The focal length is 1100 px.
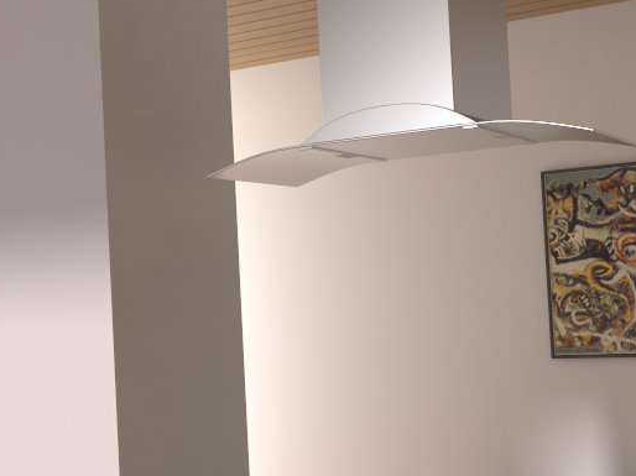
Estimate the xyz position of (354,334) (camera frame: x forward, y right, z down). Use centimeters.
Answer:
(515, 17, 45)

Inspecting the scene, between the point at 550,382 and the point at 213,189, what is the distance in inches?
107

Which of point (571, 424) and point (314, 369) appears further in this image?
point (314, 369)

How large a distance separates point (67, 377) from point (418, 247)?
304 cm

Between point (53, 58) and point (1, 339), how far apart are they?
0.55m

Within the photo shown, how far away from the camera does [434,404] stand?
4.92 metres

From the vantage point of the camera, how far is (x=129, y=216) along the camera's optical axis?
2.09 m

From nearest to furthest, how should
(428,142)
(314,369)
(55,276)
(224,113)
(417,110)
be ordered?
(417,110), (428,142), (55,276), (224,113), (314,369)

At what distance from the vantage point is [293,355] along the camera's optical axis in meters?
5.33

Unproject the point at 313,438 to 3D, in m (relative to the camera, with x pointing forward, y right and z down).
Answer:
(5.26, -0.02, 0.96)

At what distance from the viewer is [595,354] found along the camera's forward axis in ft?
14.8

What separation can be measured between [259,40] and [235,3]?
63 cm

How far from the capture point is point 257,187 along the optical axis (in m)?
5.46

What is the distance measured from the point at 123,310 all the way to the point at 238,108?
3.56 m

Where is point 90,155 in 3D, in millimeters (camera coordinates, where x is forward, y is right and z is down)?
(2067, -420, -153)

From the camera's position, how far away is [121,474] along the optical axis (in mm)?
2024

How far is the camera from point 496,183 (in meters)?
4.78

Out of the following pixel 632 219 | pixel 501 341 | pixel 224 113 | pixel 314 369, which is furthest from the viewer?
pixel 314 369

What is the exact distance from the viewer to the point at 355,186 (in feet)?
16.9

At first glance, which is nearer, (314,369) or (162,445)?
(162,445)

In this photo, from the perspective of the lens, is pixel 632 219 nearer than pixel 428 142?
No

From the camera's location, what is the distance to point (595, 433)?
4524 millimetres

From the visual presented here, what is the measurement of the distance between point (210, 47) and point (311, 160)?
17.9 inches
